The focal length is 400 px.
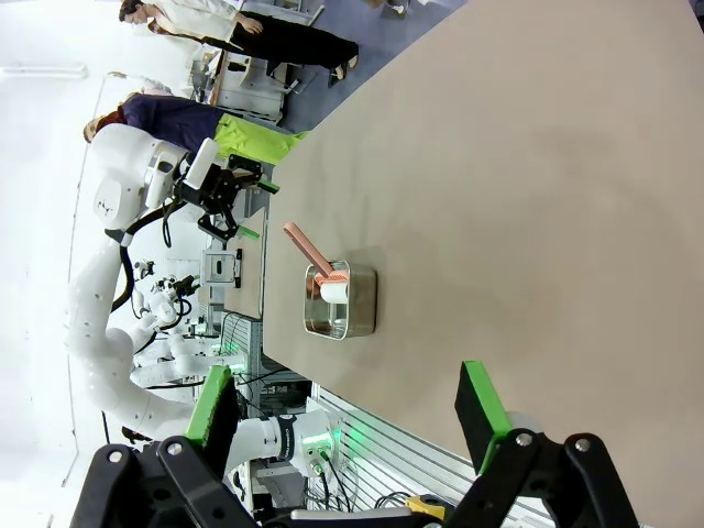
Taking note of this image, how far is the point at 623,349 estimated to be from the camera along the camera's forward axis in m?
0.273

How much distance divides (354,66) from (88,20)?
3420 millimetres

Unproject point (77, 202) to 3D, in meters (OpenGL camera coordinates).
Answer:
(-3.194, 0.791, -3.833)

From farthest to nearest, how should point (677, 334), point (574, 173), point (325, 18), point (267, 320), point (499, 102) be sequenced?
point (325, 18)
point (267, 320)
point (499, 102)
point (574, 173)
point (677, 334)

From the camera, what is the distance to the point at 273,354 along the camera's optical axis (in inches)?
42.88

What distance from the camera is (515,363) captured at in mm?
378

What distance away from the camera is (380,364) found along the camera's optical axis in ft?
1.979

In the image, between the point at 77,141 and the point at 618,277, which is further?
the point at 77,141

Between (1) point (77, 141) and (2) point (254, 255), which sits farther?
(1) point (77, 141)

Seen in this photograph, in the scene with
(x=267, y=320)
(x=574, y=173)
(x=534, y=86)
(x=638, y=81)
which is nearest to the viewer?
(x=638, y=81)

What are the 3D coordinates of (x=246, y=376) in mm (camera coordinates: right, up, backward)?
(-558, -556, -2011)

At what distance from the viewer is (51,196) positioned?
366.3cm

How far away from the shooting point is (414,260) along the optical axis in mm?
546

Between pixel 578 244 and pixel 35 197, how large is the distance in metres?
5.137

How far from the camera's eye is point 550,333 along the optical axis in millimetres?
343

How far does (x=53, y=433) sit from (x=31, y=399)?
50.0 centimetres

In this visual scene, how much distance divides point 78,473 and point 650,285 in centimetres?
534.5

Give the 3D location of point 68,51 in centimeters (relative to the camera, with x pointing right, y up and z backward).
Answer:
(-347.7, 269.2, -346.1)

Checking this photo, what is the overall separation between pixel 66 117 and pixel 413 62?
497.4 cm

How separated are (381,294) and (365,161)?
243mm

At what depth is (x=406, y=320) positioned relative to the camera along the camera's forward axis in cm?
55.4

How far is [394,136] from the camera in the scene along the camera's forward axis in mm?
610
